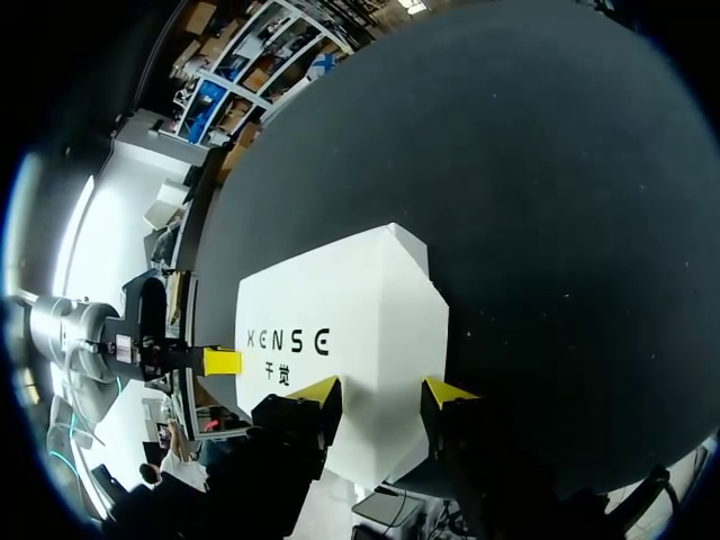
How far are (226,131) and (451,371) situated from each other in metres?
3.650

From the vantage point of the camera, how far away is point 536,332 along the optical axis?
0.344 ft

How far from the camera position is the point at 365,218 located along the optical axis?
0.195 metres

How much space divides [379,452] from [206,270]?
680mm

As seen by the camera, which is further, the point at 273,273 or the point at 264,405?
the point at 273,273

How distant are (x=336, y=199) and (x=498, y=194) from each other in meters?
0.154

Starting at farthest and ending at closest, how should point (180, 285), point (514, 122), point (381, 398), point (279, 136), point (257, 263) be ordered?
point (180, 285), point (279, 136), point (257, 263), point (514, 122), point (381, 398)

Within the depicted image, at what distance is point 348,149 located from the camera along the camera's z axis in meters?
0.233

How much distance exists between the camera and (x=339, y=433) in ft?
0.360

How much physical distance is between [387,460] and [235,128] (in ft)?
11.442

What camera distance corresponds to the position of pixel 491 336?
0.120 m

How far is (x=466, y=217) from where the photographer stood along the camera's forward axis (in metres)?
0.141

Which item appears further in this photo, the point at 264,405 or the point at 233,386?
the point at 233,386

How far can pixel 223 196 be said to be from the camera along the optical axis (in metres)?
0.626

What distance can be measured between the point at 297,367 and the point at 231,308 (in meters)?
0.289

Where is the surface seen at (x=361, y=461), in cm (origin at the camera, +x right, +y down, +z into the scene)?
(-0.8, 8.9, 9.7)

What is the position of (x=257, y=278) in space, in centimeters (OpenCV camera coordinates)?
(-11.2, -0.9, 20.1)

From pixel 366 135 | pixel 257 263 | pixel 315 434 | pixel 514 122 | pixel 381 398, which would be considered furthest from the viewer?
pixel 257 263

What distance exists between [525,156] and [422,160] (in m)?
0.083

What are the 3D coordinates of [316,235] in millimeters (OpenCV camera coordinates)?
(-61, -53, 231)

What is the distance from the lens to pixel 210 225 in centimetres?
65.7

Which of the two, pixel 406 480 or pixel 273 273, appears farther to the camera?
pixel 273 273

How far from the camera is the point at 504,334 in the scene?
11.5 centimetres
